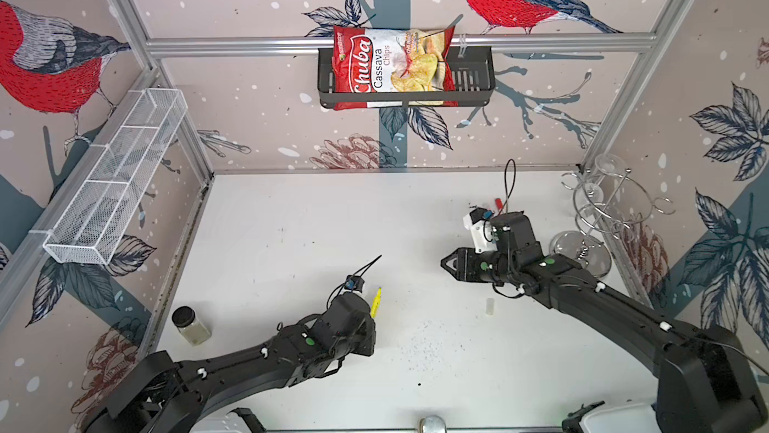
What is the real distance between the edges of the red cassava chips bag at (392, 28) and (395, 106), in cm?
16.5
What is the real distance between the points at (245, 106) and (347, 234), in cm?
45.0
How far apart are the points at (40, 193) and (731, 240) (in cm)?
125.4
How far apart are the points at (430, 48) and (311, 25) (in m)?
0.29
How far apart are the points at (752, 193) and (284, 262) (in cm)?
97.9
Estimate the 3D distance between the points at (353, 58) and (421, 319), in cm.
61.2
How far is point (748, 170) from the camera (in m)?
0.71
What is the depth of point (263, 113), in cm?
112.7
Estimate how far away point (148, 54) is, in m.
0.94
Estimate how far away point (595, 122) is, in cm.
114.7
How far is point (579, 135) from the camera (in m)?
1.19
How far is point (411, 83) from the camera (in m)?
0.90
